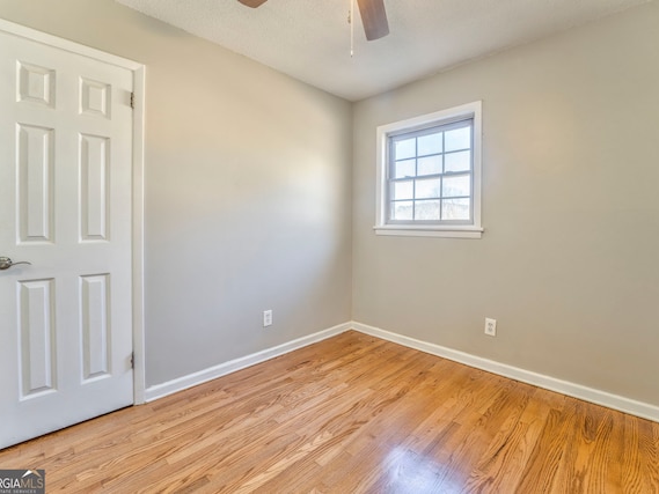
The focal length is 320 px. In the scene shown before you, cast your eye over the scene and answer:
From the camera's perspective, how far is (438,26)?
6.87ft

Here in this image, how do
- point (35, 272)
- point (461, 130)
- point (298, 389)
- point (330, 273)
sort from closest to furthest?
point (35, 272)
point (298, 389)
point (461, 130)
point (330, 273)

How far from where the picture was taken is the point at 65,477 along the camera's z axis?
1509 millimetres

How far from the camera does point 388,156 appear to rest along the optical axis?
130 inches

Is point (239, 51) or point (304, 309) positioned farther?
point (304, 309)

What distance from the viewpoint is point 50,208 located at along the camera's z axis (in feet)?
5.87

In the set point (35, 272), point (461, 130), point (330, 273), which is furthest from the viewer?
point (330, 273)

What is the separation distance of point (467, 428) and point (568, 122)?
208 centimetres

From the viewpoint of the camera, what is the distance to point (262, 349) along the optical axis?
2.78 meters

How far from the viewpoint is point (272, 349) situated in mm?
2838

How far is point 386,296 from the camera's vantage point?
3269 mm

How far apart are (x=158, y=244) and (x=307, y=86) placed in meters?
1.94

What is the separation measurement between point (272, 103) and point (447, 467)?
9.13ft

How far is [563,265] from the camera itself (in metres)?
2.17

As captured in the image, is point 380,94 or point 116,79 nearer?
point 116,79

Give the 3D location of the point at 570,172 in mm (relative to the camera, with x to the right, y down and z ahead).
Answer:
(1628, -500, 2121)

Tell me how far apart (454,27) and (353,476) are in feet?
8.81

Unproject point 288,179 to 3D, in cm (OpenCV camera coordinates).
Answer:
(-36, -60, 292)

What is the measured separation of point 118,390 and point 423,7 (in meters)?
2.98

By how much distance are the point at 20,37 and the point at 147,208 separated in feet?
3.25

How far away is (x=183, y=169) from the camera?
2.27 metres

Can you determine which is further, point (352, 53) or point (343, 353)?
point (343, 353)

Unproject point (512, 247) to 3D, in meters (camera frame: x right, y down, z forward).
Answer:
(1.39, 0.00, 2.40)
